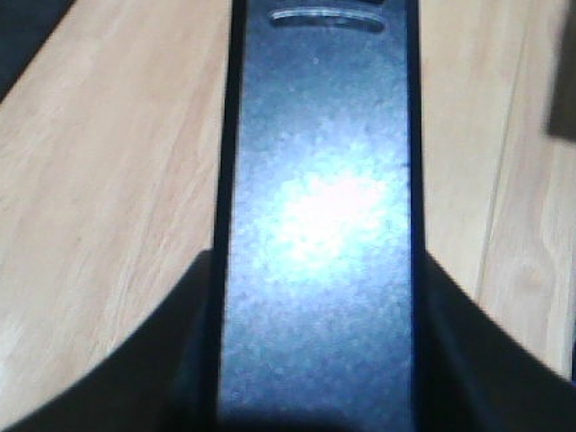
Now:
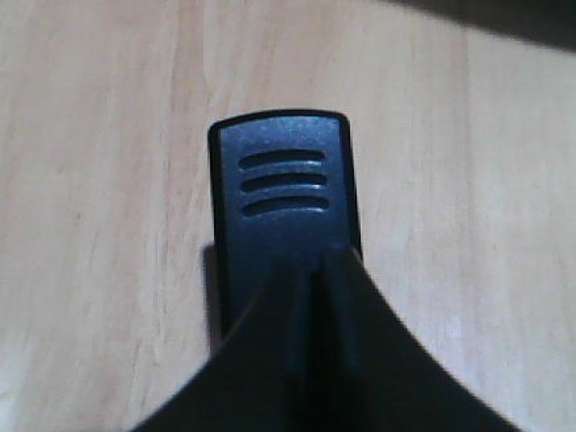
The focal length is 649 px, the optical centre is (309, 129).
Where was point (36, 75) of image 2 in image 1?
[76, 126]
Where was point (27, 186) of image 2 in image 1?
[48, 209]
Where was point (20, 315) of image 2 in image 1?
[21, 303]
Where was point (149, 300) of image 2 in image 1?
[112, 312]
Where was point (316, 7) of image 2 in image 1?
hidden
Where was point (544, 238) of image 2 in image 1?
hidden
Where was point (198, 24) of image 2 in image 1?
[204, 108]
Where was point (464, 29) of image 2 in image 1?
hidden
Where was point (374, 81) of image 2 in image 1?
hidden
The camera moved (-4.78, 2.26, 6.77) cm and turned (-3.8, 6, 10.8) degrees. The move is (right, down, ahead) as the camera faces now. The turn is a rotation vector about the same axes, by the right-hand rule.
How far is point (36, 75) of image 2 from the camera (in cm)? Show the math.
In image 1: (76, 126)
Lens distortion: small
With the camera's turn undone = (76, 126) rotated by (3.8, -6, -10.8) degrees = (-4, 134)
Disparity in y = 134 − 75 = 59 px
Pixels from centre = 134 − 129 = 5 px
Depth = (focal length × move down − pixels from centre × move ahead) / disparity = (649 × 2.26 − 5 × 6.77) / 59 = (1466.74 − 33.85) / 59 = 1432.89 / 59 = 24.3 cm
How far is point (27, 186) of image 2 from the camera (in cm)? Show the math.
In image 1: (48, 209)
Lens distortion: small
With the camera's turn undone = (48, 209) rotated by (3.8, -6, -10.8) degrees = (-15, 224)
Disparity in x = -15 − 27 = -42 px
Pixels from centre = -15 − 309 = -324 px
Depth = (focal length × move right − pixels from centre × move ahead) / disparity = (649 × (-4.78) − (-324) × 6.77) / (-42) = (-3102.22 − (-2193.48)) / (-42) = -908.74 / (-42) = 21.6 cm
